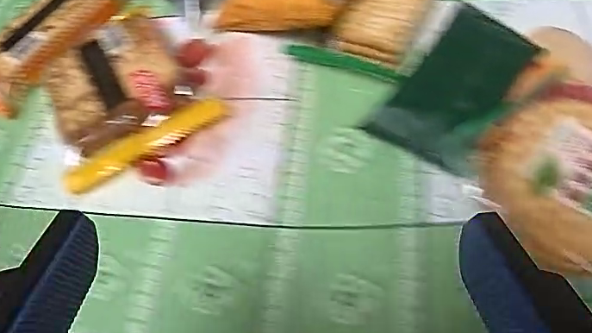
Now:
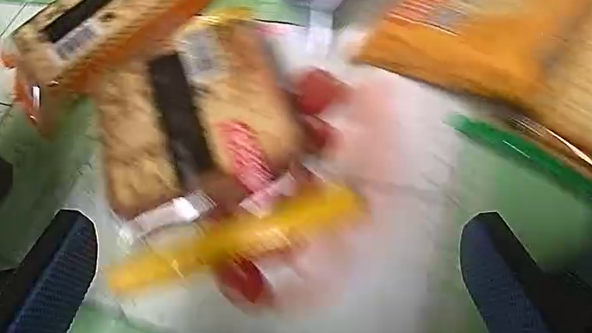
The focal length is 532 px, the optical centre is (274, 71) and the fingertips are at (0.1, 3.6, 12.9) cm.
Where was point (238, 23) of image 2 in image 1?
[137, 16]
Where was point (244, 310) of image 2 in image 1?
[156, 186]
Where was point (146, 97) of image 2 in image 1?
[79, 68]
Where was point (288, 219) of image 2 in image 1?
[179, 125]
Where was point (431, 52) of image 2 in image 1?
[263, 7]
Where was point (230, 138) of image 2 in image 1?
[137, 80]
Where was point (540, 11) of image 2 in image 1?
out of view
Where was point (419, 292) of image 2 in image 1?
[272, 155]
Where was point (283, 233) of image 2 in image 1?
[176, 133]
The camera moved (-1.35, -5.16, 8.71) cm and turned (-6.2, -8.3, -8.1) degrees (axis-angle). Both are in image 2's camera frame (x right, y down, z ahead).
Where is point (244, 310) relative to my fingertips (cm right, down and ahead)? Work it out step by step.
Same point in image 1: (156, 186)
Lens distortion: large, but it has little effect on this depth
Corrected for the turn = (156, 186) rotated by (6.2, 8.3, 8.1) degrees = (226, 113)
Parallax in y = 113 - 310 = -197 px
Pixels from centre = 113 - 71 = 42 px
Depth = (focal length * move down - pixels from centre * move ahead) / parallax = (532 * (-5.16) - 42 * 8.71) / (-197) = (-2745.12 - 365.82) / (-197) = -3110.94 / (-197) = 15.8 cm
Right of the camera ~ -1.0 cm
Down from the camera ~ 7.6 cm
From the fingertips = (right, down, depth) - fingertips = (-1.0, 7.6, 15.8) - (0.1, 3.6, 12.9) = (-1.1, 4.0, 2.9) cm
Between the fingers? no
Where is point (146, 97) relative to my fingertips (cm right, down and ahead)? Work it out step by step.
Same point in image 1: (79, 68)
Lens distortion: small
Corrected for the turn = (79, 68) rotated by (6.2, 8.3, 8.1) degrees = (167, -10)
Parallax in y = -10 - 97 = -107 px
Pixels from centre = -10 - 71 = -81 px
Depth = (focal length * move down - pixels from centre * move ahead) / parallax = (532 * (-5.16) - (-81) * 8.71) / (-107) = (-2745.12 - (-705.51)) / (-107) = -2039.61 / (-107) = 19.1 cm
Right of the camera = (x - centre x) * depth / focal length = (146 - 274) * 19.1 / 532 = -4.6 cm
Down from the camera = (y - centre y) * depth / focal length = (97 - 71) * 19.1 / 532 = 0.9 cm
From the fingertips = (right, down, depth) - fingertips = (-4.6, 0.9, 19.1) - (0.1, 3.6, 12.9) = (-4.7, -2.7, 6.2) cm
Between the fingers? no
